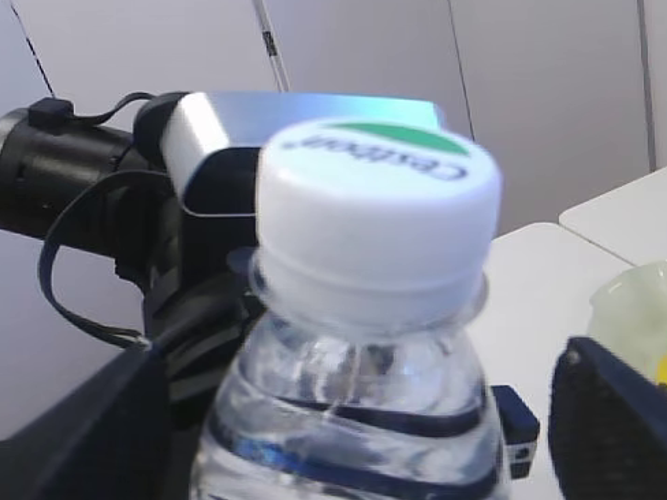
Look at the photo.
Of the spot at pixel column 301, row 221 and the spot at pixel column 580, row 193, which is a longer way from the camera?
the spot at pixel column 580, row 193

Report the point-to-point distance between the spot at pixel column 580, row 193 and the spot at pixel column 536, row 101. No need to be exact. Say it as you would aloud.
twenty-seven centimetres

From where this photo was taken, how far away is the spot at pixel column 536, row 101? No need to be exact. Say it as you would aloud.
one hundred forty-nine centimetres

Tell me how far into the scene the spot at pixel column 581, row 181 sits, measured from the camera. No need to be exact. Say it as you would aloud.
one hundred sixty centimetres

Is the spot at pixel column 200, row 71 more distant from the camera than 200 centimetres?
no

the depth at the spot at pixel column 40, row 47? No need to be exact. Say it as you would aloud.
one hundred eighteen centimetres

